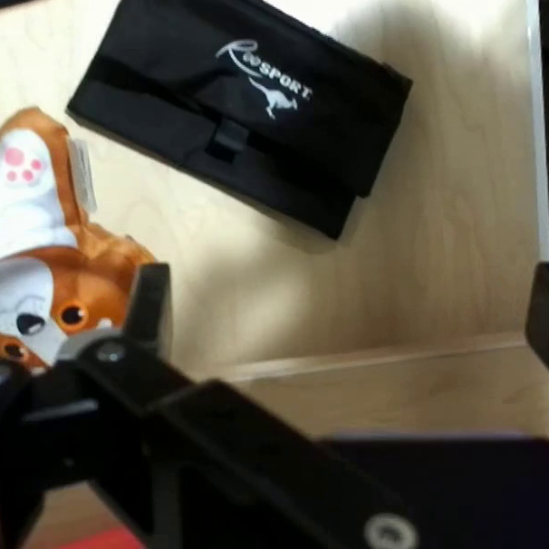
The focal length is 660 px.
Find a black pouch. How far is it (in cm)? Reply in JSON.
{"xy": [220, 85], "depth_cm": 35.6}
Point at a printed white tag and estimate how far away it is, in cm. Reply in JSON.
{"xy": [87, 198], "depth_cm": 33.3}
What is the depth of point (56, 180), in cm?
30.0
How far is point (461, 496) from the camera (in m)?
0.085
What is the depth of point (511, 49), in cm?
40.8
